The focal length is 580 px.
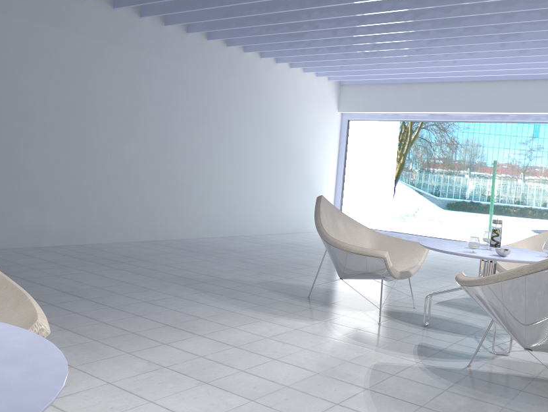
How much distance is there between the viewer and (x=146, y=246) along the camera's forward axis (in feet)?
20.7

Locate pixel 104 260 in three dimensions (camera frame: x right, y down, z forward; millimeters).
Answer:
(-1495, 481, 5185)

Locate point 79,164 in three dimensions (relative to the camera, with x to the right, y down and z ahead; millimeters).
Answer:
(-1964, -420, 5943)

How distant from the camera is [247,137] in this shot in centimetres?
795

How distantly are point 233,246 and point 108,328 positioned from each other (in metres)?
3.78

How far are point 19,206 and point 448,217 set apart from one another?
737 centimetres

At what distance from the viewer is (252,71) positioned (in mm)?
7904

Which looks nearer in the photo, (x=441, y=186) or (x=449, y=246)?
(x=449, y=246)

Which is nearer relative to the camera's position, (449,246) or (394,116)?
(449,246)

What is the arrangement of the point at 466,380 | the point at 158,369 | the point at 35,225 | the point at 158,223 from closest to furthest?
the point at 158,369 → the point at 466,380 → the point at 35,225 → the point at 158,223

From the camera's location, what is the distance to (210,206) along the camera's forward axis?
296 inches

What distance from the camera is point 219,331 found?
127 inches

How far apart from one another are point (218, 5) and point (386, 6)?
5.27 feet

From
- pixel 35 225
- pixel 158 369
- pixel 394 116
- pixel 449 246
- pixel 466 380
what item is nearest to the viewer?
pixel 158 369

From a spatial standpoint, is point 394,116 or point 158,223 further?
point 394,116

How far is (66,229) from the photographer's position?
232 inches

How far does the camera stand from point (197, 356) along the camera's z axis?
276cm

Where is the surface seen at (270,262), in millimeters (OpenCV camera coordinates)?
(-39, 561, 5875)

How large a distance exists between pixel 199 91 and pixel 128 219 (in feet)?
5.98

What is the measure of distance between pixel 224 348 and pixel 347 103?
727cm

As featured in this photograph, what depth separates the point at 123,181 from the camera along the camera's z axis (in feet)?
21.0

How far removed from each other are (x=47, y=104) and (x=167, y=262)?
1.92 m

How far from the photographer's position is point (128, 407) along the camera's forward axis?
84.4 inches
